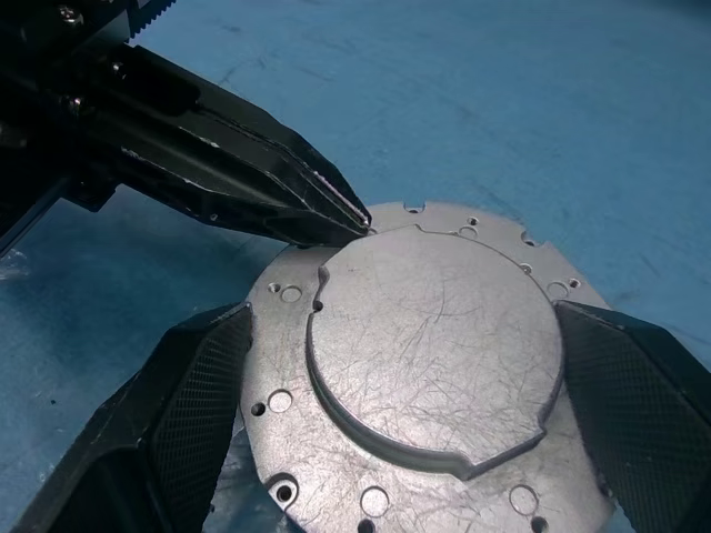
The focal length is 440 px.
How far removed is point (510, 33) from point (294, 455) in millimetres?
293

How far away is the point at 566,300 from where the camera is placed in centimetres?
10.6

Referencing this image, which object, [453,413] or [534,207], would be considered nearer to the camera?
[453,413]

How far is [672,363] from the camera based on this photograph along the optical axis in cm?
6.8

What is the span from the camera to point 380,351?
91 mm

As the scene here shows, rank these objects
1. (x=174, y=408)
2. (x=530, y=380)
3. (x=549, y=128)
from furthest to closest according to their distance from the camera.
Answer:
(x=549, y=128), (x=530, y=380), (x=174, y=408)

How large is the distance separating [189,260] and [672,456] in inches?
5.59

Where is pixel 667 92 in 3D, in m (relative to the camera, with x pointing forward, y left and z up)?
(0.252, -0.183, 0.101)

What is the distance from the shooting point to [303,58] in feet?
0.800

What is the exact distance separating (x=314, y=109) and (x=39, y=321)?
0.147 meters

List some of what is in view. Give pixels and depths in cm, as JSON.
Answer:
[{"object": "closed lid", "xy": [433, 351], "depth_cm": 9.1}]

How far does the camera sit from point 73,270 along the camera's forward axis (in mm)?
148

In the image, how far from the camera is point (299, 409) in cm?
8.8

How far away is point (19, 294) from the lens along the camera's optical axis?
0.458ft

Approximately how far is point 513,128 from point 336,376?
0.592 feet

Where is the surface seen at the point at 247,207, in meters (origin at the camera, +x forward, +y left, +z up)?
(0.106, 0.025, 0.015)

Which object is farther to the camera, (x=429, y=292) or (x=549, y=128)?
(x=549, y=128)

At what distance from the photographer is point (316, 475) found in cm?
8.0
